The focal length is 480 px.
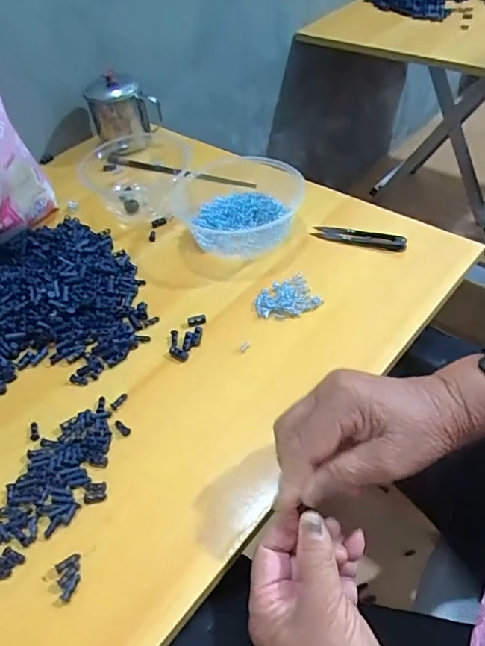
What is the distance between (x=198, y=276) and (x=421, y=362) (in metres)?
0.243

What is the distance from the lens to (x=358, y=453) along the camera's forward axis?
0.292 m

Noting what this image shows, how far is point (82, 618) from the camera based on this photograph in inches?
12.31

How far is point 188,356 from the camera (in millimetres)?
447

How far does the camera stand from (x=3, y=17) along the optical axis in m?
0.597

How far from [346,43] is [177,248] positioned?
66.1 cm

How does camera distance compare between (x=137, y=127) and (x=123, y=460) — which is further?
(x=137, y=127)

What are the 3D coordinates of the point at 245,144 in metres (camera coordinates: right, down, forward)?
(0.007, -0.380, 1.026)

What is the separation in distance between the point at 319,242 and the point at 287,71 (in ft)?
2.337

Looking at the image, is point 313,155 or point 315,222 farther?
point 313,155

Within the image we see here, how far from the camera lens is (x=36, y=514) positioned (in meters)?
0.359

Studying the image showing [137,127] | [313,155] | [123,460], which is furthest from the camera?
[313,155]

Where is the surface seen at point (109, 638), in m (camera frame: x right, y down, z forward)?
(-0.084, 0.199, 0.303)

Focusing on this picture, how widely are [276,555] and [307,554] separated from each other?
0.083 feet

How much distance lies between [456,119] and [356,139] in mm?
314

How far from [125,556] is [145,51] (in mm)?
742

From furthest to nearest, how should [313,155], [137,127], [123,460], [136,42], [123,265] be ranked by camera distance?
[313,155], [136,42], [137,127], [123,265], [123,460]

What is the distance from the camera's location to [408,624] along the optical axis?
365mm

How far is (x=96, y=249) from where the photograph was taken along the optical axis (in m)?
0.548

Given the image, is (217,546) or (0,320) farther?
(0,320)

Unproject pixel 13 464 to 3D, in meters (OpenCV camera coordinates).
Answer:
(-0.184, 0.114, 0.388)

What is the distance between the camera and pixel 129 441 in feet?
1.293

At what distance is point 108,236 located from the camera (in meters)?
0.574
